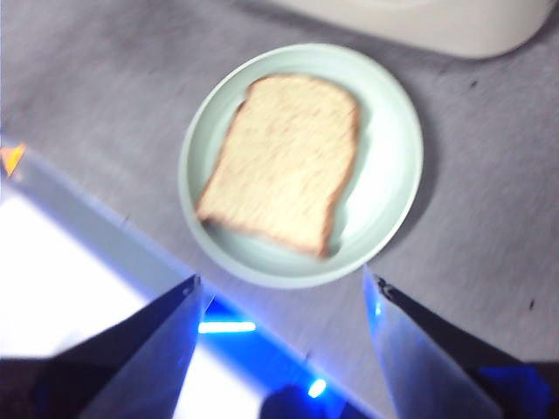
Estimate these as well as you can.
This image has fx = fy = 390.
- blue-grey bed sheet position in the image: not in the image
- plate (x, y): (393,167)
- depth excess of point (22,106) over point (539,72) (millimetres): 182
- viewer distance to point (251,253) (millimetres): 328
